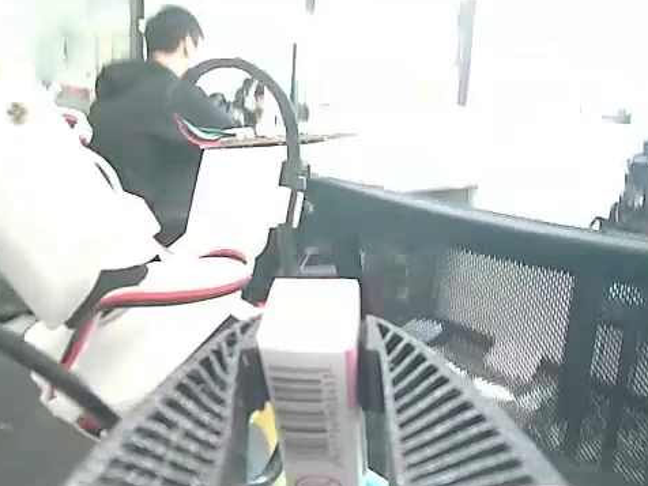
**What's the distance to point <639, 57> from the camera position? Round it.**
189 cm

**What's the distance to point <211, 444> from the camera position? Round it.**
9 cm

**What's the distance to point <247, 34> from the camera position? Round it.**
290 cm

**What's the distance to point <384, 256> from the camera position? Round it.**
57 cm

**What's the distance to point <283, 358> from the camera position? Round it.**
12 cm

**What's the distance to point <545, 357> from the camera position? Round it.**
53 cm

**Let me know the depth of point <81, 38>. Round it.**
270 cm

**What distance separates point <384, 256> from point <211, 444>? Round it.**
49 cm

